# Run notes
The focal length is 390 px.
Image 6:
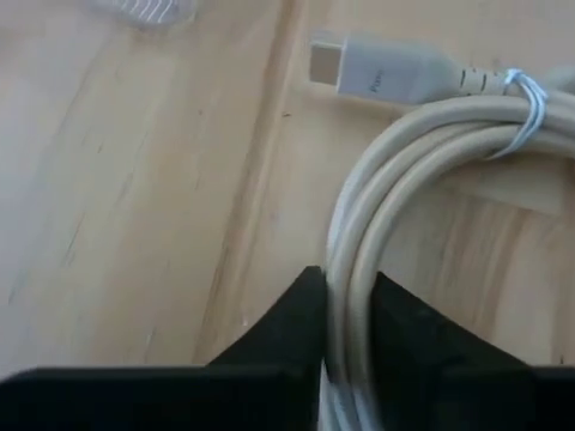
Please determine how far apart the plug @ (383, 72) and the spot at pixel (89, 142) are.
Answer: I get 0.085m.
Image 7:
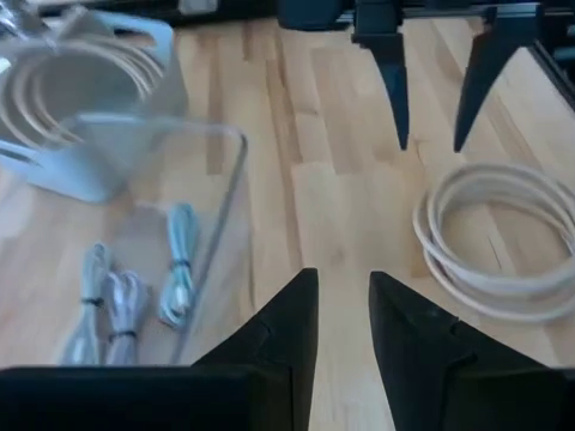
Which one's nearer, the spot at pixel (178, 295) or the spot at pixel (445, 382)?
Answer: Closer: the spot at pixel (445, 382)
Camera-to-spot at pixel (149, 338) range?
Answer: 0.312m, roughly.
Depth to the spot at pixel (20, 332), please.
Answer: 0.327m, roughly.
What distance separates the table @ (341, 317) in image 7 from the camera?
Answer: About 0.311m from the camera.
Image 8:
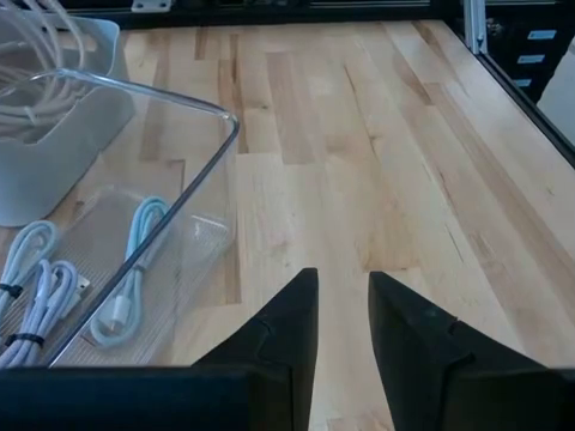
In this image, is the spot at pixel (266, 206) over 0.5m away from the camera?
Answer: No.
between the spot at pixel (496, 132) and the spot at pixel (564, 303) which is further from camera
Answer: That's the spot at pixel (496, 132).
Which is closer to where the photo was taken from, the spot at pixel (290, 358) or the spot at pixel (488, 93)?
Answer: The spot at pixel (290, 358) is nearer the lens.
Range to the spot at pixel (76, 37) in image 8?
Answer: Depth: 0.388m.
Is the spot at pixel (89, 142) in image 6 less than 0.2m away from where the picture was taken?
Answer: Yes.
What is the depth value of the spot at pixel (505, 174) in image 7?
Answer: I'd say 0.364m.
